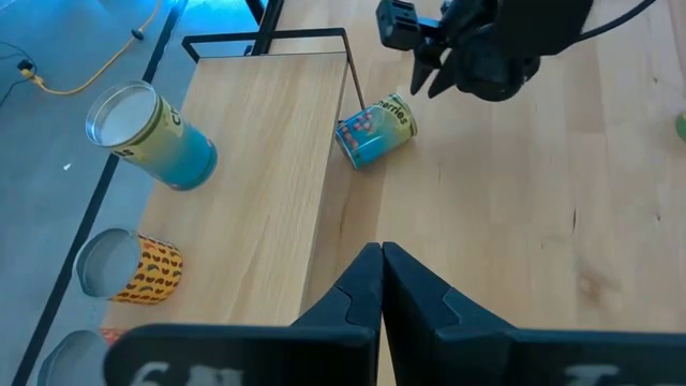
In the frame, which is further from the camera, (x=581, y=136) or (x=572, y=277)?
(x=581, y=136)

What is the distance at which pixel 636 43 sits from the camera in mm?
492

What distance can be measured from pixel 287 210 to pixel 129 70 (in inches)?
88.94

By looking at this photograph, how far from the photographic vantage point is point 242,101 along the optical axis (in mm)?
403

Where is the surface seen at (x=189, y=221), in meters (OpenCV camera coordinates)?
(-0.162, 0.026, 0.358)

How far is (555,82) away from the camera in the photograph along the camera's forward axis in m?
0.494

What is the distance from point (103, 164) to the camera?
1798mm

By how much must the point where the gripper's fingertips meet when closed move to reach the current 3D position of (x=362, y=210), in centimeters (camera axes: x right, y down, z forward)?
(1.3, 0.0, 37.0)

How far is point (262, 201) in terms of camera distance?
34.9 cm

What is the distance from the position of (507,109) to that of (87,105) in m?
2.347

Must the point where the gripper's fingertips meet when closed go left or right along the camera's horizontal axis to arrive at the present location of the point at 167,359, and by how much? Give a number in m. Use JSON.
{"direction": "left", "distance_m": 0.029}

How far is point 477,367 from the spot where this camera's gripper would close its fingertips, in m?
0.066

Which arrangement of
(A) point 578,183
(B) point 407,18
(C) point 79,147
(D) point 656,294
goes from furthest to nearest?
(C) point 79,147
(A) point 578,183
(D) point 656,294
(B) point 407,18

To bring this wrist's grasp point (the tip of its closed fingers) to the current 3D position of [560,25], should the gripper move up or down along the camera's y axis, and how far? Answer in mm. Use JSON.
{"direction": "up", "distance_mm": 140}

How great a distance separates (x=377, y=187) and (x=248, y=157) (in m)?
0.192

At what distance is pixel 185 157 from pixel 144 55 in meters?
2.205

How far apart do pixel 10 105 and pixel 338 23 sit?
2594 millimetres

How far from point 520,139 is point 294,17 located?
46.0 cm

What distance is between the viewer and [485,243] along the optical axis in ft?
1.415

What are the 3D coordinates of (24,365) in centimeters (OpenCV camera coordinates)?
(-135.8, 71.0, 145.3)

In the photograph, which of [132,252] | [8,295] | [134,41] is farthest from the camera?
[134,41]

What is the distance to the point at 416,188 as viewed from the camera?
0.476 meters

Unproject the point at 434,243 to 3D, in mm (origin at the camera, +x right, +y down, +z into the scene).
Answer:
(113, 60, 444)

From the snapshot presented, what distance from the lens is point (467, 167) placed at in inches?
18.63

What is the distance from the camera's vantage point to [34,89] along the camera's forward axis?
7.084 ft

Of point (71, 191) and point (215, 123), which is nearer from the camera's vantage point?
point (215, 123)
